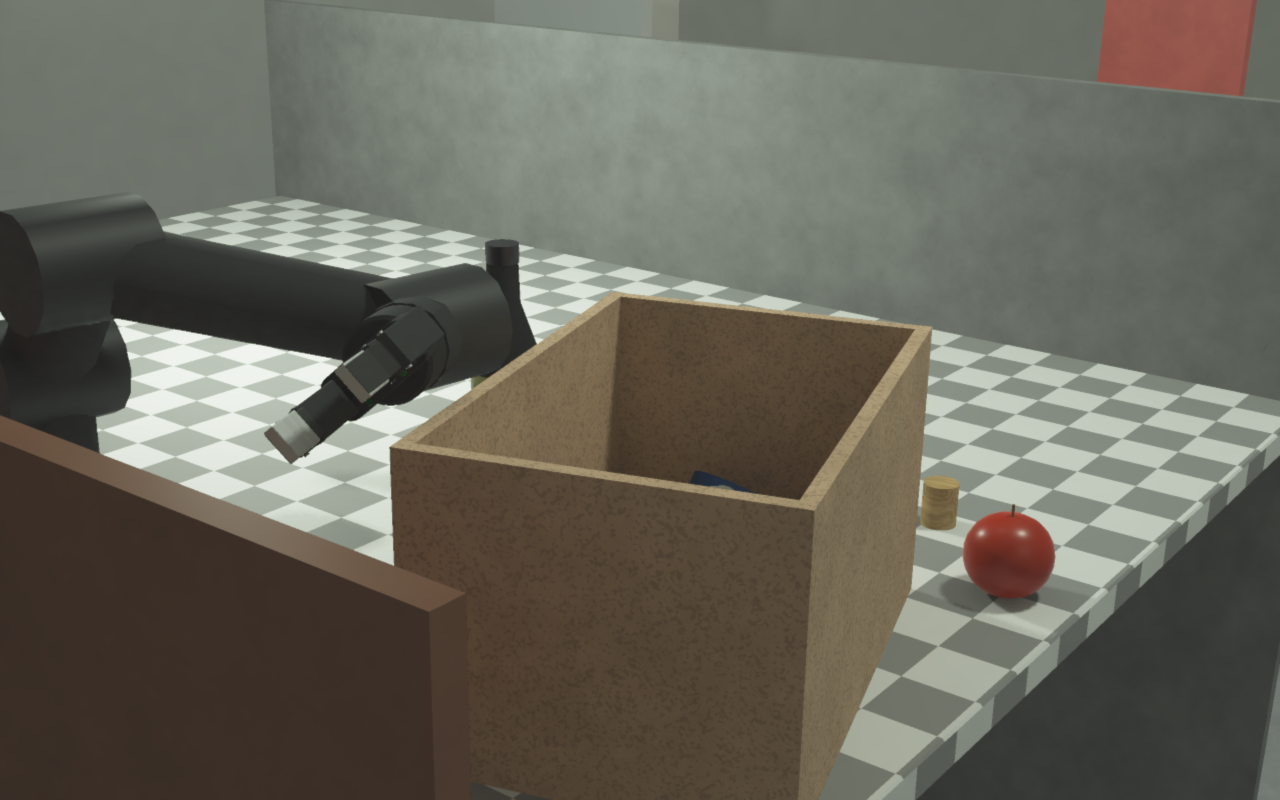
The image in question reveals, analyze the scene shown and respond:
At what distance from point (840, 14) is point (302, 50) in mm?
2681

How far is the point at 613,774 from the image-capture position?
3.136ft

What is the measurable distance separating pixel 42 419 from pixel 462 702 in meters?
0.758

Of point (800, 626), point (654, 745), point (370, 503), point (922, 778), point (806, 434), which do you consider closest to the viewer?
point (800, 626)

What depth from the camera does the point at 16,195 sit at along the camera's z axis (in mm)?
4171

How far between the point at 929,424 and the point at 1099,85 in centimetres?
45.0

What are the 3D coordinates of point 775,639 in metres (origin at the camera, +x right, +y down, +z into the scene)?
(0.077, 0.136, 0.889)

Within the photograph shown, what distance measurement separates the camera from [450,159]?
2392mm

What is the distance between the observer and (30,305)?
1.145 m

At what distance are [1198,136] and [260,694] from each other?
1358 millimetres

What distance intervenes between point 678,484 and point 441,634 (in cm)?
31.7

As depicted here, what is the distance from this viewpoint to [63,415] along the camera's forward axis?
49.41 inches

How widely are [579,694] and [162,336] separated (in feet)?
3.640

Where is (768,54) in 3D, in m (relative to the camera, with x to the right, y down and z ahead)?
(0.164, -0.441, 2.006)

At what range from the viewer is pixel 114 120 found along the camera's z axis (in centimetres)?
420.0

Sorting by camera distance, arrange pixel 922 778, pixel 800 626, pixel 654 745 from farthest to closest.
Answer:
pixel 922 778
pixel 654 745
pixel 800 626

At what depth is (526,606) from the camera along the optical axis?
94.0cm

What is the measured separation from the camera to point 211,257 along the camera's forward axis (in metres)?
1.190

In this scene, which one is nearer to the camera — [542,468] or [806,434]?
[542,468]

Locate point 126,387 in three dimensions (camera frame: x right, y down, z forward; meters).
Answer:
(-0.419, -0.010, 1.282)

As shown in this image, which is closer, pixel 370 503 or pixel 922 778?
pixel 922 778

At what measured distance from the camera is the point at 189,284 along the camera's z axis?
1179 mm

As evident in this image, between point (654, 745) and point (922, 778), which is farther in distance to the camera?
point (922, 778)
